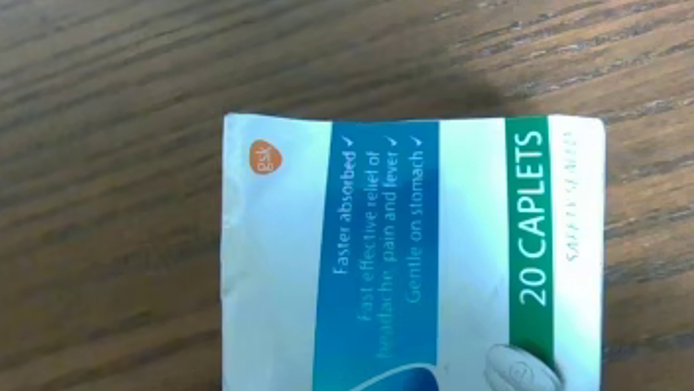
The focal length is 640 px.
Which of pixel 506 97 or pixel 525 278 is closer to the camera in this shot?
pixel 525 278

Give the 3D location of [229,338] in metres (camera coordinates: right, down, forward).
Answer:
(-0.015, 0.019, 0.083)

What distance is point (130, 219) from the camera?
12.5 cm

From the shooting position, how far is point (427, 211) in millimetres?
84

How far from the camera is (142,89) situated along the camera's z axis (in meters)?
0.133

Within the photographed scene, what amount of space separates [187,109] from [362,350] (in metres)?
0.072

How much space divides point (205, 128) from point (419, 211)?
6.0cm

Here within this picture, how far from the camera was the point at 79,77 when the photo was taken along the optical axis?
5.37 inches

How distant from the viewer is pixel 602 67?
11.9 cm

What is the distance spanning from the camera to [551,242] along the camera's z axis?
0.081 m

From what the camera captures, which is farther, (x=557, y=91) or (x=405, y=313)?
(x=557, y=91)

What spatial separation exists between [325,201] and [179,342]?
0.158ft

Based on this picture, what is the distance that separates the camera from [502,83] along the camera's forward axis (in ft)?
0.397

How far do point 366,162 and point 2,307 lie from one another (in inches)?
3.22

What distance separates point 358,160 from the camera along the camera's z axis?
0.088 metres

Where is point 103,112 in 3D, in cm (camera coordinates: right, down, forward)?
(-4.9, -1.6, 13.3)

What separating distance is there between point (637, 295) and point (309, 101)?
0.230ft

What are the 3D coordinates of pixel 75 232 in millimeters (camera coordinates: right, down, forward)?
(-52, 7, 126)

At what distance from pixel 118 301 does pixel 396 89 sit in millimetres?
66

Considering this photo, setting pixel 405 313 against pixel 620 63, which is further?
pixel 620 63

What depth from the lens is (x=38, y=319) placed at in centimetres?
12.2
